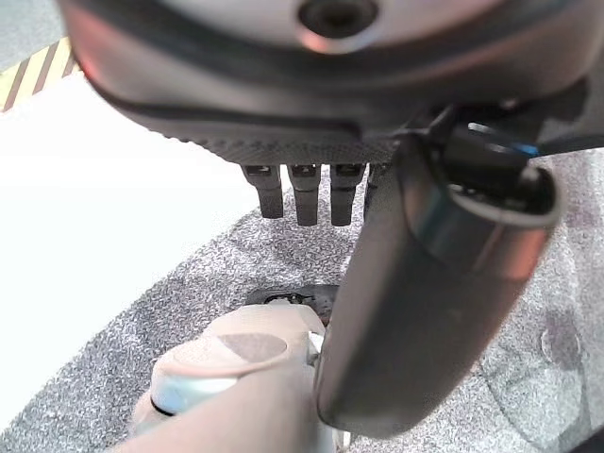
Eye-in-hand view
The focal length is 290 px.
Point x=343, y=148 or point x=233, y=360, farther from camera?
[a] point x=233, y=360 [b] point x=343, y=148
a
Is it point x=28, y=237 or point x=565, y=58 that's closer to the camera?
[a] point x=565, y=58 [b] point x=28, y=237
a
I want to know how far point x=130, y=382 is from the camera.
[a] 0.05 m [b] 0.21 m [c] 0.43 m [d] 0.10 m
c
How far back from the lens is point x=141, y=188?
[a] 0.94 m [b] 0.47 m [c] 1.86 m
b
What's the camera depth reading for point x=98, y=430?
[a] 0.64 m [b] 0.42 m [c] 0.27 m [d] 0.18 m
b
